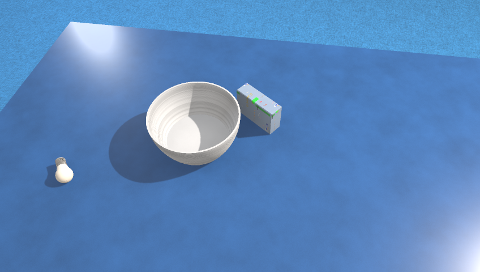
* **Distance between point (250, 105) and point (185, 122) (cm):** 9 centimeters
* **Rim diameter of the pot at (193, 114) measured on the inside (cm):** 11 centimeters
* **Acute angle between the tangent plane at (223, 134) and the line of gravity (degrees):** 90 deg
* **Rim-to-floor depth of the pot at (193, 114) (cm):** 5 centimeters
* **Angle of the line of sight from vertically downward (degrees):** 37 deg
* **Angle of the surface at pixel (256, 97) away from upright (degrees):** 90 deg
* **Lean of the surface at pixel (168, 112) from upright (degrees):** 21 deg
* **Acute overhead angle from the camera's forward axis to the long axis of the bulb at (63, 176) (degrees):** 28 deg
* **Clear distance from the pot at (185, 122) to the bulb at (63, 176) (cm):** 11 centimeters
